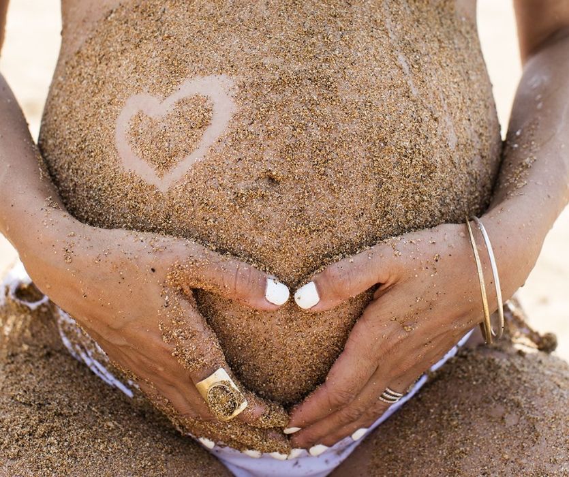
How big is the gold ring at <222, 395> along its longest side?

2.5 cm

